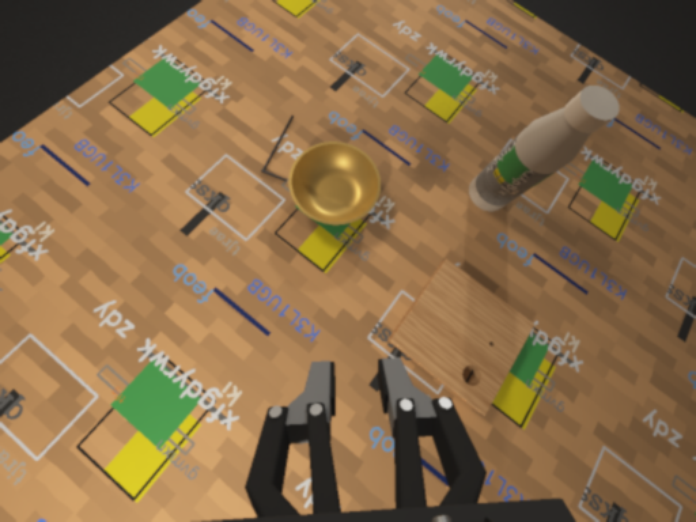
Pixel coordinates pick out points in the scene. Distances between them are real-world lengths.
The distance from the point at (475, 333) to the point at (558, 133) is 19 cm.
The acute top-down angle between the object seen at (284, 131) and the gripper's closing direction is 66°.
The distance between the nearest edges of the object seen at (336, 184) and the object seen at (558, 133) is 11 cm.
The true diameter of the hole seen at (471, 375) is 2 cm.
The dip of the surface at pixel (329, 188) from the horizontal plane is 0°.
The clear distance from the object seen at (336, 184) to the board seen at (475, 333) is 10 cm.
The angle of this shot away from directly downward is 14°.
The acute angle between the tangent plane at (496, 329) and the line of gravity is 90°.
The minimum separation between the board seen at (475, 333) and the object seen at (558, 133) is 8 cm.
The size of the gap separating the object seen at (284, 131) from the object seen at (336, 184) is 2 cm.
